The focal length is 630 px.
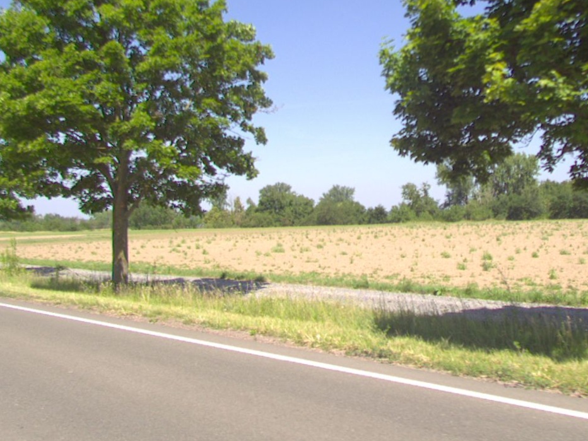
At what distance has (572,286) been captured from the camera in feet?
65.4

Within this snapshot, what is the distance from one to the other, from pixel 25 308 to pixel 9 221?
1882cm

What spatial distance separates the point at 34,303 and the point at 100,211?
16.7 feet

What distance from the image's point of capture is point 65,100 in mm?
14566

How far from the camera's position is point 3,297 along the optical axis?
15.5m

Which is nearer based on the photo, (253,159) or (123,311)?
(123,311)

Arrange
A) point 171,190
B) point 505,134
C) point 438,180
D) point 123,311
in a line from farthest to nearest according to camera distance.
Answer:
point 171,190 > point 123,311 > point 505,134 > point 438,180

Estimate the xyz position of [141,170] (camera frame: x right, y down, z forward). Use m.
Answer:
(-4.11, -1.32, 17.69)

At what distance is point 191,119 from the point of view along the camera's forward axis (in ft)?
54.9

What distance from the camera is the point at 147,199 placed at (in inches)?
718

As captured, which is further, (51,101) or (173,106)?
(173,106)

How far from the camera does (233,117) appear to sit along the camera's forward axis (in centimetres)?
1819

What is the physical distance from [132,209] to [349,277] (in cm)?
995

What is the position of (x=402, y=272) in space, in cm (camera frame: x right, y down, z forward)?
(479, 223, 2736)

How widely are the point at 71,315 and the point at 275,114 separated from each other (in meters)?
9.67

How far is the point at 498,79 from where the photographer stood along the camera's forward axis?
589 cm

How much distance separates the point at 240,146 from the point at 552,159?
12.1 metres

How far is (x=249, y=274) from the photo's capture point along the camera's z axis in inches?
1141

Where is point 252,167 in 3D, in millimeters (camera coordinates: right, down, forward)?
(-1202, -1544, 19183)

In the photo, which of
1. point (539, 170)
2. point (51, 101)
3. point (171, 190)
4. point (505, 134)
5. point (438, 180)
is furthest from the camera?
point (171, 190)

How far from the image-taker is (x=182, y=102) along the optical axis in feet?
68.8

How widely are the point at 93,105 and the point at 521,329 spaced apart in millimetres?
10939

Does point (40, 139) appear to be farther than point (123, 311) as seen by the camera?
Yes
